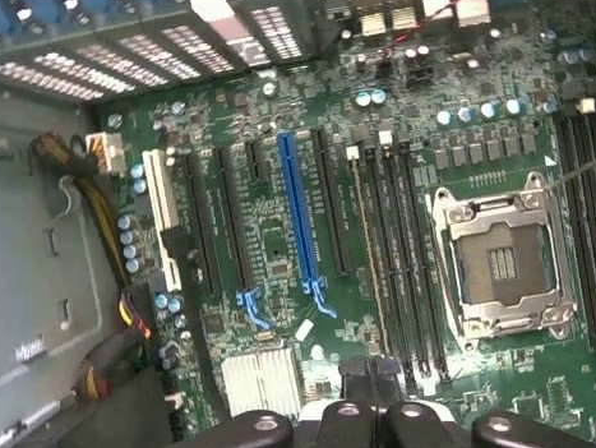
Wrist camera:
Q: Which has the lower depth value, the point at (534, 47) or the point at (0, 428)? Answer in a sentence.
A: Of the point at (534, 47) and the point at (0, 428), the camera is closer to the point at (0, 428).
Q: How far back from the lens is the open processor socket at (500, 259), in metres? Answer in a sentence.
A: In camera coordinates, the open processor socket at (500, 259) has a depth of 0.295 m.
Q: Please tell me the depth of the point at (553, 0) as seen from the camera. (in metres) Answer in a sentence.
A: The point at (553, 0) lies at roughly 0.273 m from the camera.
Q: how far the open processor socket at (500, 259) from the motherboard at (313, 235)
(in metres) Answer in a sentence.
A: From the open processor socket at (500, 259) to the motherboard at (313, 235) it is 0.115 m.
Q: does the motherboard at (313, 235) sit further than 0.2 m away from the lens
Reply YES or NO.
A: YES
